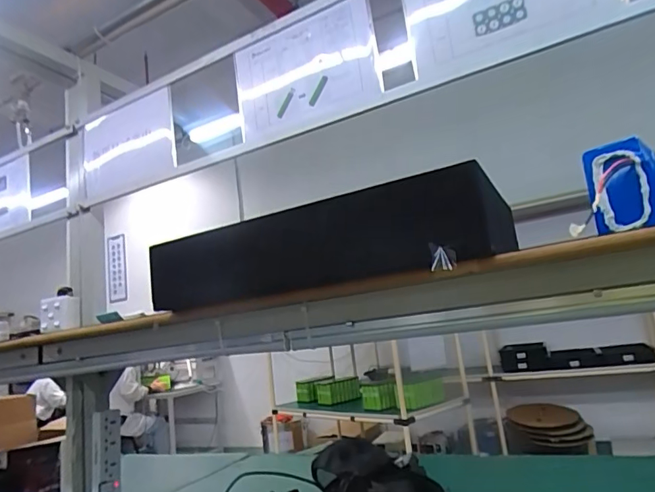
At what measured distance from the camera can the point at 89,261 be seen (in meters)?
1.199

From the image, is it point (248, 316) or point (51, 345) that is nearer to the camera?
point (248, 316)

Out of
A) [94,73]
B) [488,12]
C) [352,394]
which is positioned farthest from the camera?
[352,394]

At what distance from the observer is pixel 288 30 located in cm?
88.2

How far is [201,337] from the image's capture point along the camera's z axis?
2.717 ft

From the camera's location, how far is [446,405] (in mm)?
2427

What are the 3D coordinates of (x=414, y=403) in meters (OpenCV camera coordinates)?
(0.448, 0.811, 2.419)

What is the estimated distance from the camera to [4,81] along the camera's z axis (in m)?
1.275

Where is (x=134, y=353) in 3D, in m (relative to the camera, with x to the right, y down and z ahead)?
(-0.371, 0.206, 0.907)

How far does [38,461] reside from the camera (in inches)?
52.35

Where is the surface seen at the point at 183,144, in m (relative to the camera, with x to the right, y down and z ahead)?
(-0.506, -0.358, 1.654)

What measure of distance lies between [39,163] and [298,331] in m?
1.002

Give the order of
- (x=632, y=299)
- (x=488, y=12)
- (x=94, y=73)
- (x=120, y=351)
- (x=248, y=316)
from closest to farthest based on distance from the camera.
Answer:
(x=632, y=299), (x=488, y=12), (x=248, y=316), (x=120, y=351), (x=94, y=73)

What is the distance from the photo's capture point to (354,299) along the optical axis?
2.273ft

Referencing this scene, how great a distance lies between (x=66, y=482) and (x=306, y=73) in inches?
45.56

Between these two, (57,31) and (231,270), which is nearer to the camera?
(231,270)

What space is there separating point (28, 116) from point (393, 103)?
3.521ft

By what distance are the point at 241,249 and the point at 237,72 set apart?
467 mm

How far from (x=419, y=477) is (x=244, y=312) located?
0.512 meters

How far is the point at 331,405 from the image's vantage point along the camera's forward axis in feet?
9.252

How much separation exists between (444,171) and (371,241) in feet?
0.460

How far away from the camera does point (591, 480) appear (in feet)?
3.613

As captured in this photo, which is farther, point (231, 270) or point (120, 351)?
point (120, 351)
